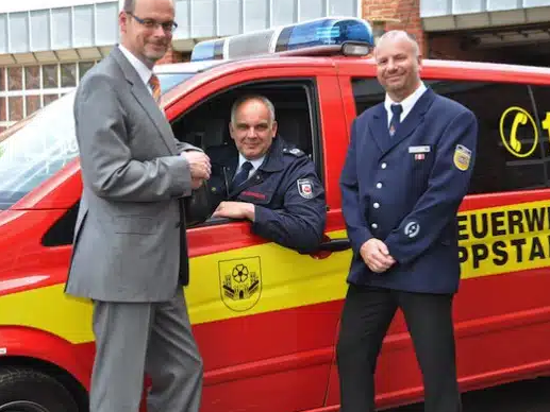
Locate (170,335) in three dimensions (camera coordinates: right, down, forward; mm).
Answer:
(-363, 450, 3009)

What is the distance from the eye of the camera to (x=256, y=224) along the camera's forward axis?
333 centimetres

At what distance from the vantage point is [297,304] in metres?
3.45

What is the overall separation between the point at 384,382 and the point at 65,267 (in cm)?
151

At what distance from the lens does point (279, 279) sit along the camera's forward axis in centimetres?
340

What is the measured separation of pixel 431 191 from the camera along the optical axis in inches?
123

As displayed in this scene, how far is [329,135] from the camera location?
142 inches

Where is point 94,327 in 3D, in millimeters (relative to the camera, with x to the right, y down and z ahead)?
(-599, 404, 2867)

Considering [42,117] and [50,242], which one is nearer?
[50,242]

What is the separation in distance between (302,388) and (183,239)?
3.09 feet

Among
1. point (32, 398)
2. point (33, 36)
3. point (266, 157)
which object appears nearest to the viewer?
point (32, 398)

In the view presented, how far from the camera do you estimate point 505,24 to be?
1126 centimetres

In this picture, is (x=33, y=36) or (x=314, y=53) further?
(x=33, y=36)

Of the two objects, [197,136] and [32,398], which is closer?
[32,398]

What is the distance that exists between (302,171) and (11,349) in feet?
4.33

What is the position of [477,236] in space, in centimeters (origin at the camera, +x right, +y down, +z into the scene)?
(90, 13, 385)

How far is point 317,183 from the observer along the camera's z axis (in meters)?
3.48

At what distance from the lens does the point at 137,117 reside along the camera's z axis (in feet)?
9.01

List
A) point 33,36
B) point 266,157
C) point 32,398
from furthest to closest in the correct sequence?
point 33,36 > point 266,157 > point 32,398

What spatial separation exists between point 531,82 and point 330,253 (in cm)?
144

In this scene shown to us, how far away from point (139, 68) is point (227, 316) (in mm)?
1021

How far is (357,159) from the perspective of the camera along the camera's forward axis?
3.33 meters

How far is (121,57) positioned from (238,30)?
34.2 ft
